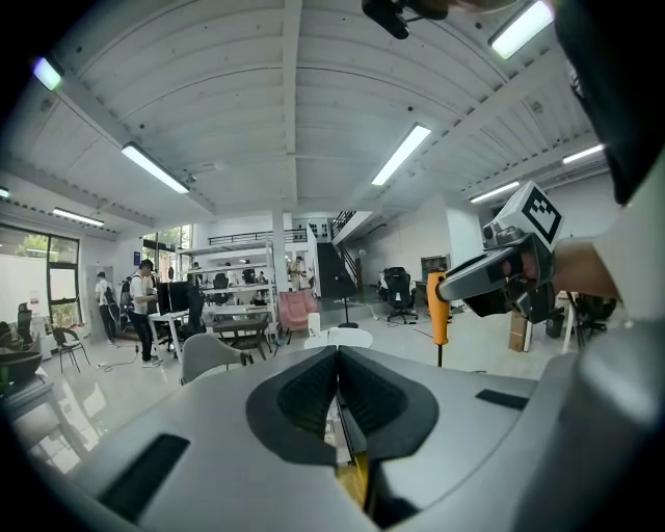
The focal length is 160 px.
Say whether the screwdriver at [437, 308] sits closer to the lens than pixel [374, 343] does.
yes
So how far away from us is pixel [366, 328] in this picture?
2.91 m
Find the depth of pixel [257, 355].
2.11 m
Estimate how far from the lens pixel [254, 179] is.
2.35 m
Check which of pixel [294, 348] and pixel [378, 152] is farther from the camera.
pixel [294, 348]
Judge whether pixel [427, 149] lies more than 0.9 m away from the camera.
yes
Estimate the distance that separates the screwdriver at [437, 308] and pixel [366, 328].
3.00 m
